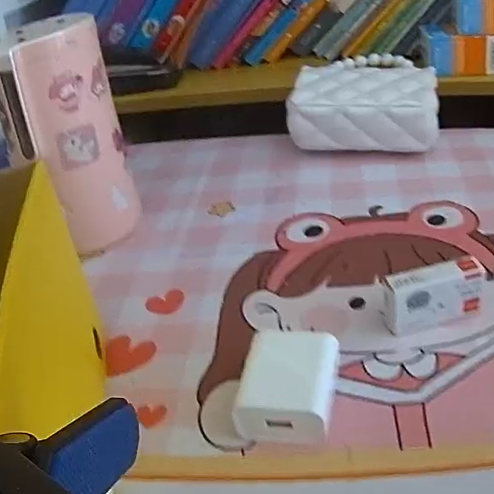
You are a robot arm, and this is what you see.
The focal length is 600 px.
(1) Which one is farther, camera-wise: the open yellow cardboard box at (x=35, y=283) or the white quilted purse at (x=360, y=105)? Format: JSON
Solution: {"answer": "white quilted purse"}
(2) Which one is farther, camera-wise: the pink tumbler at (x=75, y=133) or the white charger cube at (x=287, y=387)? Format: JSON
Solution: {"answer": "pink tumbler"}
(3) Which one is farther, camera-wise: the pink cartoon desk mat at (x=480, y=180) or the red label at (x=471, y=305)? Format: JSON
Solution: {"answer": "pink cartoon desk mat"}
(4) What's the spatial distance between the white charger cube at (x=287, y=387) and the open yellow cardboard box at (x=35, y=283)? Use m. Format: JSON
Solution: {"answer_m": 0.117}
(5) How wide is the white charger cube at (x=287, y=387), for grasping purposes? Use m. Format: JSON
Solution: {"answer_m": 0.043}
